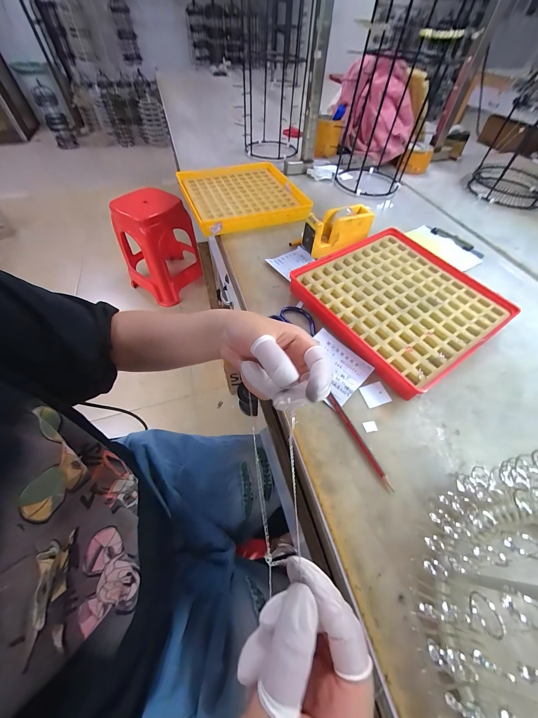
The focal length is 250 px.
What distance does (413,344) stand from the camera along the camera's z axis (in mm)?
362

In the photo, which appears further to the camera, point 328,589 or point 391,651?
point 391,651

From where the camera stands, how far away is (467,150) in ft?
2.892

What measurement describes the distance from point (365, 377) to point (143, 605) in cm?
41.5

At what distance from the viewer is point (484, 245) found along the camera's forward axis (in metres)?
0.545

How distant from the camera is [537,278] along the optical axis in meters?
0.488

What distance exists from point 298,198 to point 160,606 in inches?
30.49

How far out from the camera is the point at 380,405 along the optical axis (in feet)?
1.075

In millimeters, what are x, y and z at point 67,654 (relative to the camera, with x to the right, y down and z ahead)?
(-159, 233, 196)

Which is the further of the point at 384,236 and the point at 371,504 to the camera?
the point at 384,236

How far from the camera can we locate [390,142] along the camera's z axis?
691mm

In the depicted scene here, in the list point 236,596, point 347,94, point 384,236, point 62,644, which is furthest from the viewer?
point 347,94

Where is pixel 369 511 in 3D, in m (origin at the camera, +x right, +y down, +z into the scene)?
(0.105, 0.159, 0.259)

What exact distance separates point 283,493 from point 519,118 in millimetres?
998

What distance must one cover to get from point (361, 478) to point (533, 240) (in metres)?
0.695

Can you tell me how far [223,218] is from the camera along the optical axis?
54.8cm

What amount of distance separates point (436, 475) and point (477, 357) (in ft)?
0.704

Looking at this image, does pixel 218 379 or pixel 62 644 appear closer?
pixel 62 644

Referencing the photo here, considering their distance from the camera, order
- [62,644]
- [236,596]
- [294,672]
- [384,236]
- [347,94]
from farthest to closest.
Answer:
[347,94] > [384,236] > [236,596] > [62,644] > [294,672]

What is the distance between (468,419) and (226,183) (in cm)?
71.0

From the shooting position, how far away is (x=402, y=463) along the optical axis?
0.287 meters

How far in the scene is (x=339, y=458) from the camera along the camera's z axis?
28.8 cm

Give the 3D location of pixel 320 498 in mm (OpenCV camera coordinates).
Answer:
(55, 148, 265)
